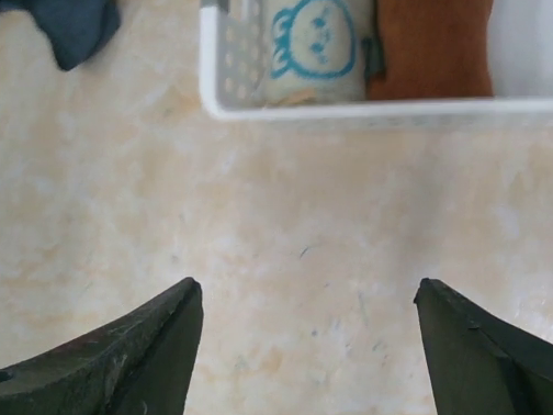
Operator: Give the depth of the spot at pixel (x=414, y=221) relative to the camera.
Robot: Somewhere near 30.6 cm.
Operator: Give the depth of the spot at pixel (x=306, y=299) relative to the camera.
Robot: Somewhere near 33.2 cm.
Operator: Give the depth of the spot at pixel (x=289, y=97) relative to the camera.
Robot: Somewhere near 26.5 cm.
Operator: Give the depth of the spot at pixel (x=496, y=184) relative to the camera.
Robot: Somewhere near 28.8 cm.
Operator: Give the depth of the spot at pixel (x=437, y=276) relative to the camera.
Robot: Somewhere near 30.0 cm.
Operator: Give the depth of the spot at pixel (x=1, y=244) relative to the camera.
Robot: Somewhere near 43.4 cm.
